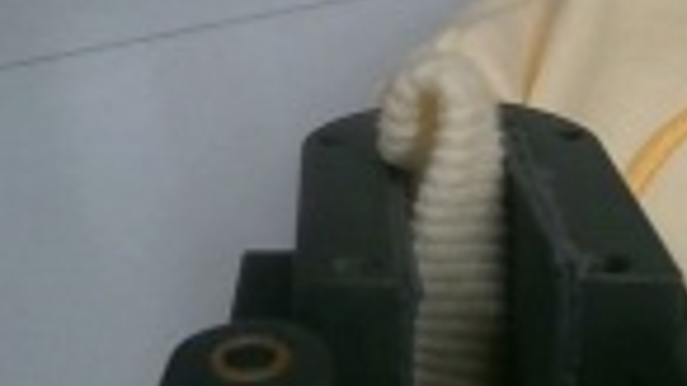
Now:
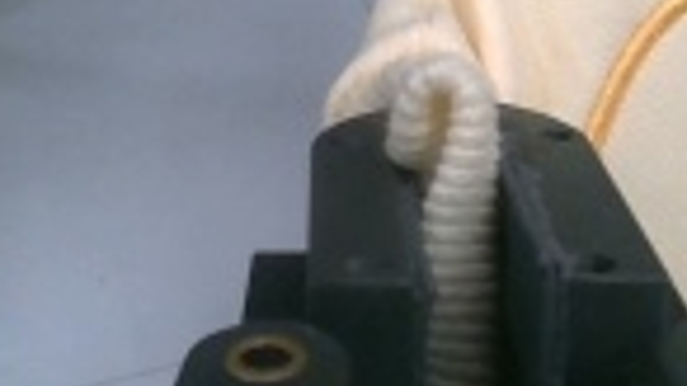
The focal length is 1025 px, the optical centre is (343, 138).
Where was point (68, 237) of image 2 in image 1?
out of view
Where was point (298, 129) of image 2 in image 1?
out of view
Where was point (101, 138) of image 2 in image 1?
out of view
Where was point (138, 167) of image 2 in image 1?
out of view
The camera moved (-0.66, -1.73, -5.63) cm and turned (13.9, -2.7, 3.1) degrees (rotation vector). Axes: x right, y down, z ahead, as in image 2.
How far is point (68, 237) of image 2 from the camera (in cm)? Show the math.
In image 1: out of view, so can't triangulate
Estimated depth ≈ 22.8 cm
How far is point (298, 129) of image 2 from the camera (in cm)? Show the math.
In image 1: out of view, so can't triangulate
Estimated depth ≈ 24.6 cm
